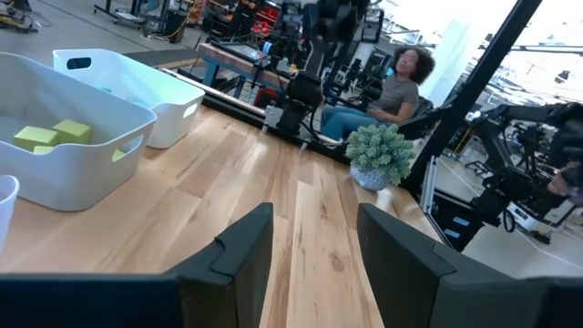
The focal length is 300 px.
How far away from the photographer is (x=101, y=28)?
4470 millimetres

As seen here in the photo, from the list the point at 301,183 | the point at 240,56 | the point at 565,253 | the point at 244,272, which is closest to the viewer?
the point at 244,272

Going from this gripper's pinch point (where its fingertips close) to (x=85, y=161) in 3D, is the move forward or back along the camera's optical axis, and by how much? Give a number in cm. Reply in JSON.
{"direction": "forward", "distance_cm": 15.5}

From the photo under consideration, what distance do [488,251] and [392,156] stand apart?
332.4 cm

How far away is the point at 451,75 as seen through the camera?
13.299 feet

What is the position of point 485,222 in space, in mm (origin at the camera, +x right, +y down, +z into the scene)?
(549, 160, 835)

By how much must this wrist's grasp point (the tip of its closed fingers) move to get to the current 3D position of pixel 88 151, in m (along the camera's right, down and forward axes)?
(-0.192, -0.032, 0.150)

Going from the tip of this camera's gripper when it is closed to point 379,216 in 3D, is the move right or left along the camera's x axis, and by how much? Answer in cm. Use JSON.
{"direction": "right", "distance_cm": 1.7}

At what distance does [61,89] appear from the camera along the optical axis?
368 millimetres

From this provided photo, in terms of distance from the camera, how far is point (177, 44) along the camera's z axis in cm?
475.6

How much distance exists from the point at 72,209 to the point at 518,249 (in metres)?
4.57

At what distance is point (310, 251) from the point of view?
0.39m

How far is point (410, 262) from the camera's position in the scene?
71mm

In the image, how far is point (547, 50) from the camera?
4.03m

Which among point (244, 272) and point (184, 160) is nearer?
point (244, 272)

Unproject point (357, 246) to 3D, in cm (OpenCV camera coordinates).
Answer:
(9.8, 12.2, 45.0)

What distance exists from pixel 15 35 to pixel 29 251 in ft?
13.40

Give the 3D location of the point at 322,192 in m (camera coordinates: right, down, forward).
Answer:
(0.057, 0.050, 0.568)

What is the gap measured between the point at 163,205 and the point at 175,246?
0.07m

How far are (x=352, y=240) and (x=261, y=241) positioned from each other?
40.8 cm

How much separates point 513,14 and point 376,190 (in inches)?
18.88

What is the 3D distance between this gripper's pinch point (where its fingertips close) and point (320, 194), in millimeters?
450

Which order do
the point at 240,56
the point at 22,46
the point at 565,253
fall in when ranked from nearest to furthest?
the point at 240,56, the point at 22,46, the point at 565,253

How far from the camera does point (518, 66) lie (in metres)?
4.22

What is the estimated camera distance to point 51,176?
264 millimetres

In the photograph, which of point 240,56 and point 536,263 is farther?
point 536,263

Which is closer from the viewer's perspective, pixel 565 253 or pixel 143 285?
pixel 143 285
